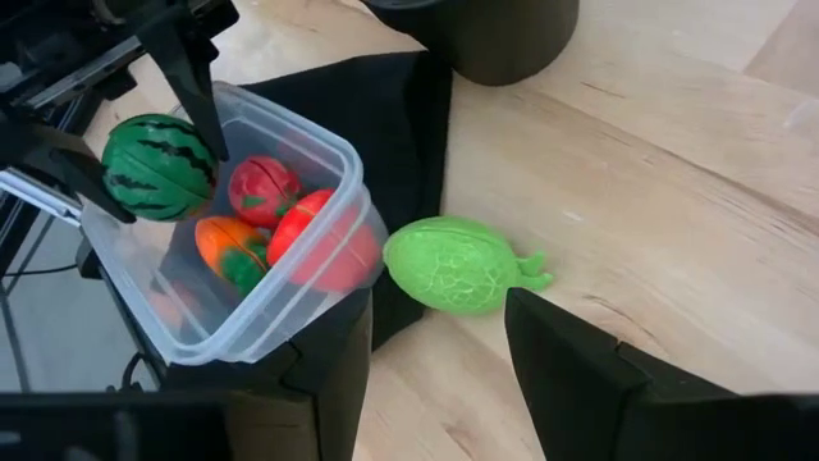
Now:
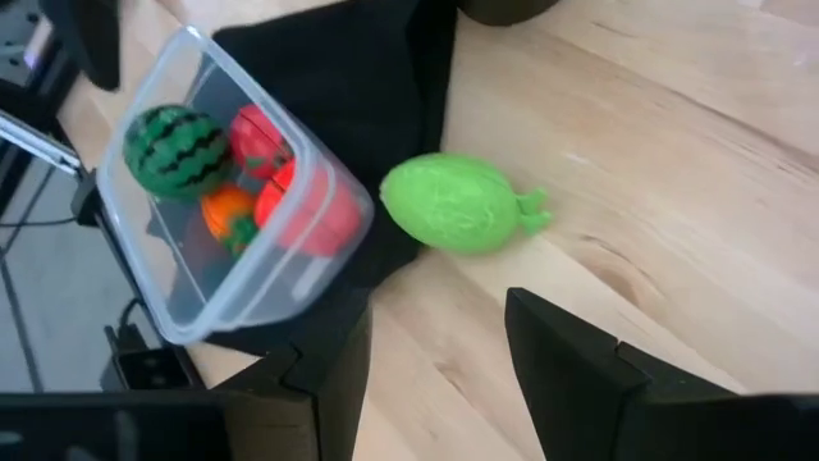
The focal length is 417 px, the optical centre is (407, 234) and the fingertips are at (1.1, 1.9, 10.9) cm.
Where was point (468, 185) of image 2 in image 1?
[468, 249]
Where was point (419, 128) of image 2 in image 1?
[417, 193]
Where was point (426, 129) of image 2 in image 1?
[424, 196]
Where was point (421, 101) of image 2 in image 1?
[420, 164]
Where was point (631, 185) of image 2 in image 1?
[630, 243]
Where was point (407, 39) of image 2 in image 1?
[405, 98]
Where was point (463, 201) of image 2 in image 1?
[464, 266]
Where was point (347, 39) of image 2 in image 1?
[346, 97]
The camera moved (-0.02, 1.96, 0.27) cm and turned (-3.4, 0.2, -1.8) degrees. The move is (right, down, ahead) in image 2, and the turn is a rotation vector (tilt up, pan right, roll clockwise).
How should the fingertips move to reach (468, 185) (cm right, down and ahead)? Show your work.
Same point in image 1: (468, 249)
Lens distortion: small
Without the rotation = (468, 249) rotated by (3.4, -0.2, 1.8) degrees = (466, 226)
Shift in y = 226 - 185 = 41 px
Pixels from centre = 226 - 234 = -8 px
Depth = (focal length × move down - pixels from centre × move ahead) / shift = (417 × 1.96 - (-8) × 0.27) / 41 = (817.32 - (-2.16)) / 41 = 819.48 / 41 = 20.0 cm
Right of the camera = (x - centre x) × depth / focal length = (468 - 407) × 20.0 / 417 = 2.9 cm
Down from the camera = (y - centre y) × depth / focal length = (185 - 234) × 20.0 / 417 = -2.4 cm
Offset = (right, down, depth) - fingertips = (2.9, -2.4, 20.0) - (1.1, 1.9, 10.9) = (1.8, -4.3, 9.1) cm
Between the fingers? no
